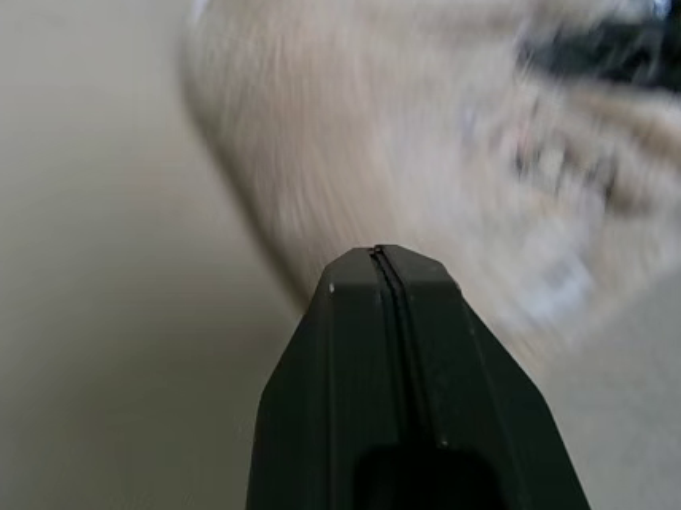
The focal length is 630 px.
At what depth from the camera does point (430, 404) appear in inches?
2.47

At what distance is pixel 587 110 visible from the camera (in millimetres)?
185

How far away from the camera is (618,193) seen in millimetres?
179

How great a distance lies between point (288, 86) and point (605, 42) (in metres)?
0.111

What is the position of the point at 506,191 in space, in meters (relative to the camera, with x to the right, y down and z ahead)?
(0.041, -0.016, 0.155)

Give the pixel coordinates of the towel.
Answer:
(390, 102)

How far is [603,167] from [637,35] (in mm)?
52

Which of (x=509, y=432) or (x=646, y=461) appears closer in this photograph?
(x=509, y=432)

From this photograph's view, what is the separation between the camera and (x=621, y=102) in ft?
0.628

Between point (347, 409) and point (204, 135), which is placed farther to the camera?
point (204, 135)

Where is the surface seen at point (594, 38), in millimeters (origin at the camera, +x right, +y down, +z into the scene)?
(79, -67, 193)

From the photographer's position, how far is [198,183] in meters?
0.155

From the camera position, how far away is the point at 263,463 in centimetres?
6.1

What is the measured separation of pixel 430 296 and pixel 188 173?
0.099 m

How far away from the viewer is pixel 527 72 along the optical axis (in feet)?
0.585

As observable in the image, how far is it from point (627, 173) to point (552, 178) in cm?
3.1

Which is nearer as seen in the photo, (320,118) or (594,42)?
(320,118)

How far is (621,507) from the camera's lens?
158mm
